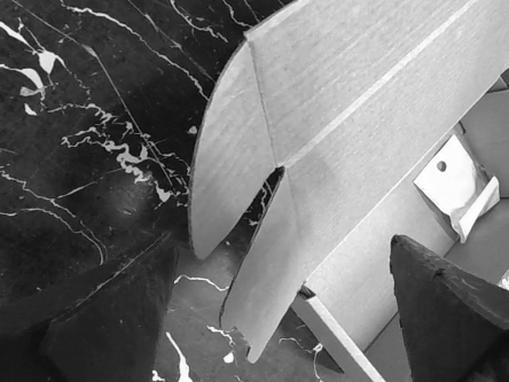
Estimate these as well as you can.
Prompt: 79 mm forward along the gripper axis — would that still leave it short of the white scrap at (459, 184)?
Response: yes

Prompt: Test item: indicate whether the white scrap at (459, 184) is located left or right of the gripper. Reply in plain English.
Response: The answer is right.

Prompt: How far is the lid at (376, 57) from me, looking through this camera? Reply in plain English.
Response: I'd say 139 mm.

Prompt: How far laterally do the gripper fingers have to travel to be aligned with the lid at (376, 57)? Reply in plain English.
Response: Maybe 30 mm right.

